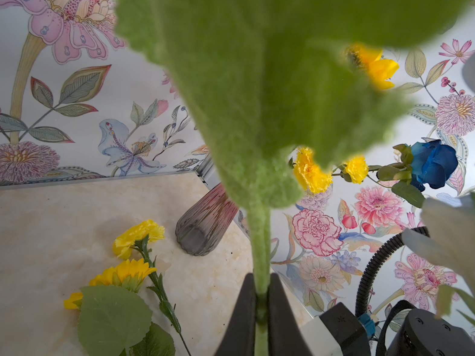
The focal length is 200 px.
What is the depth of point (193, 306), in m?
0.372
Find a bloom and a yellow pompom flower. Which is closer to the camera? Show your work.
Bloom: pixel (317, 230), depth ≈ 65.0 cm
Yellow pompom flower: pixel (149, 228), depth ≈ 35.8 cm
Compare the depths: 35.8 < 65.0
Closer to the camera: yellow pompom flower
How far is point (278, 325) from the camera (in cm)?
6.4
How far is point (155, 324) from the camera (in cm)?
29.9
